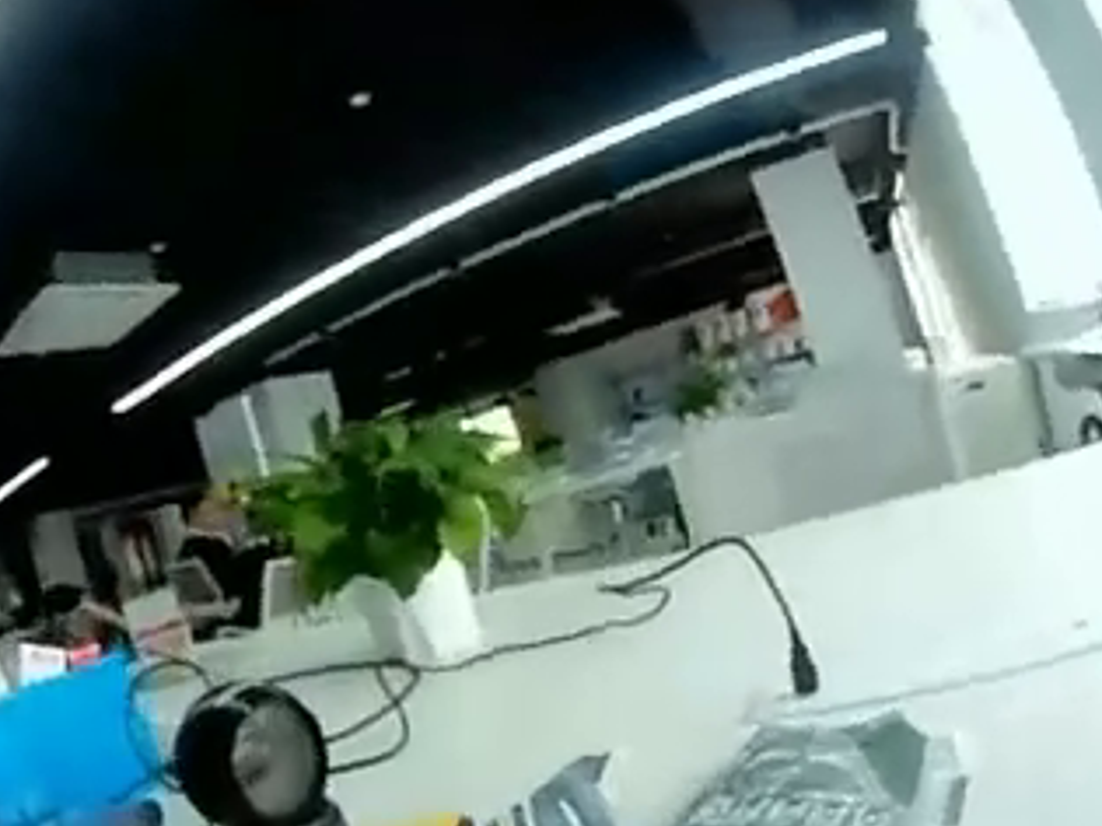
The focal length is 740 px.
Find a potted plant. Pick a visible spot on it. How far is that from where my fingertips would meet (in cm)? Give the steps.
Where the fingertips would meet: at (574, 773), depth ~ 12.8 cm
Potted plant: at (400, 498), depth ~ 83.7 cm
Ahead = object depth - fingertip depth = 83.7 - 12.8 = 70.9 cm
Right of the fingertips ~ -13.8 cm
Down from the fingertips ~ -2.3 cm
Distance = sqrt(ahead**2 + right**2 + down**2) = sqrt(70.9**2 + (-13.8)**2 + (-2.3)**2) = 72.3 cm
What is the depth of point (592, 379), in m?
5.84
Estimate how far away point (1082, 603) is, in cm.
39.8
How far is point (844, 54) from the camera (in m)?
3.23
